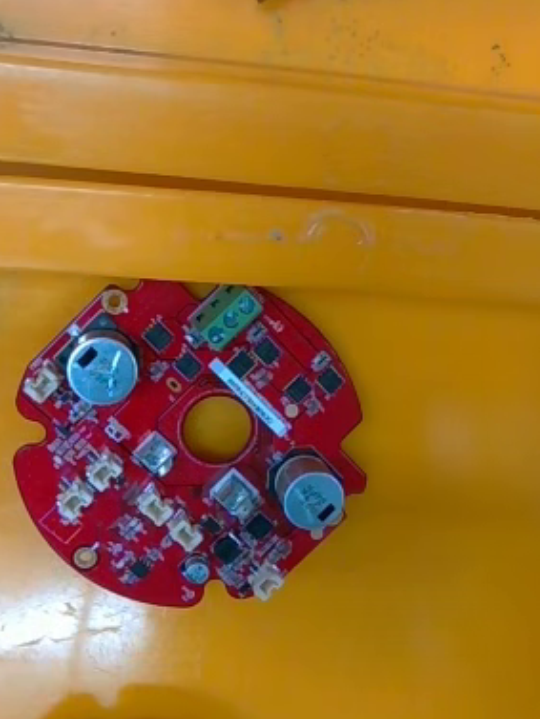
Between the point at (445, 241) and the point at (142, 594), which is nearer the lens? Answer in a sentence.
That would be the point at (445, 241).
Which one is closer up, the point at (56, 676) or the point at (67, 164)? Answer in a sentence.
The point at (67, 164) is nearer.
Can you tell how far the point at (39, 653) is from the camera? Tell me briefly.
About 0.227 m.
At what distance from the camera does the point at (315, 170) appear? Answer in a sentence.
The point at (315, 170) sits about 0.125 m away.
From where this photo was taken, how far away is the point at (153, 407)? Tell me briefly.
Depth: 0.195 m.
How far is the point at (67, 164) to the point at (39, 653)? Tell me briefly.
Best guess: 0.166 m.
